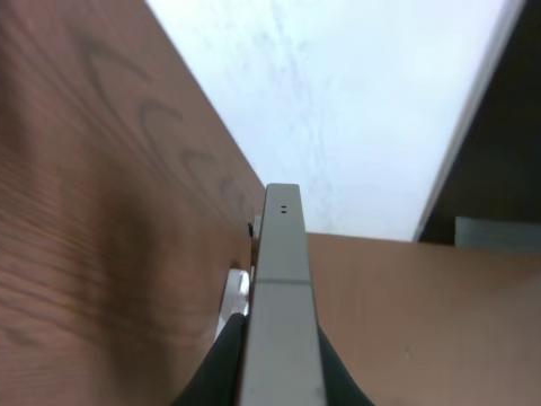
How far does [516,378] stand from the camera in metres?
0.829

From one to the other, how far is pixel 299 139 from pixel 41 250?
0.423m

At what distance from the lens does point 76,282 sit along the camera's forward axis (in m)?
0.334

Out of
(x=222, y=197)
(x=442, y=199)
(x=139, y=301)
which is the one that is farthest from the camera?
(x=442, y=199)

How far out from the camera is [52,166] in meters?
0.299

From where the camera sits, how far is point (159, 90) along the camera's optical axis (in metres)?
0.429

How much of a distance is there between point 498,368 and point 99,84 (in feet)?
3.268

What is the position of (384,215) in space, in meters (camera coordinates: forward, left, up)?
(0.886, -0.278, -0.032)

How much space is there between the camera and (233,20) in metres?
0.395

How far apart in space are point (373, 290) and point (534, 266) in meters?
0.405

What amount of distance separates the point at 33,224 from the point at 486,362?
97.6 centimetres

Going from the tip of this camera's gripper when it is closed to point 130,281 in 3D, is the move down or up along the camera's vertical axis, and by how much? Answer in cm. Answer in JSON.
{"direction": "down", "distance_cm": 5.4}

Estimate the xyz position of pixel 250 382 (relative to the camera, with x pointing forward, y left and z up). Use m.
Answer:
(0.059, 0.003, -0.029)

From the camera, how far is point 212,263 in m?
0.614

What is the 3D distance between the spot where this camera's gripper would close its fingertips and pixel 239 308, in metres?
0.575

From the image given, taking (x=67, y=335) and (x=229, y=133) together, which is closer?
(x=67, y=335)

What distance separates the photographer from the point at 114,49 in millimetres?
353

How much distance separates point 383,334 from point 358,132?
620 mm

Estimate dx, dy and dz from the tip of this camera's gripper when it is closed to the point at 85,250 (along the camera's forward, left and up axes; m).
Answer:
(0.247, 0.173, -0.011)

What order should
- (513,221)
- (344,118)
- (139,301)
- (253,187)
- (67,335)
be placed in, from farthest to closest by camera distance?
(513,221) → (253,187) → (344,118) → (139,301) → (67,335)

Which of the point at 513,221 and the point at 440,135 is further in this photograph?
the point at 513,221

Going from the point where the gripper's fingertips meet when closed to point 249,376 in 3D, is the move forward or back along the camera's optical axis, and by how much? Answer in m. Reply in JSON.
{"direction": "back", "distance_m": 0.035}

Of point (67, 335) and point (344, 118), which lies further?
point (344, 118)

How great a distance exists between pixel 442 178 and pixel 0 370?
0.717 m

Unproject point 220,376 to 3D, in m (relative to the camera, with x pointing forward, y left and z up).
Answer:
(0.064, 0.009, -0.030)

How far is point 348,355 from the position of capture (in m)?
0.960

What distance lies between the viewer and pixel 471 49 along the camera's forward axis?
0.386 m
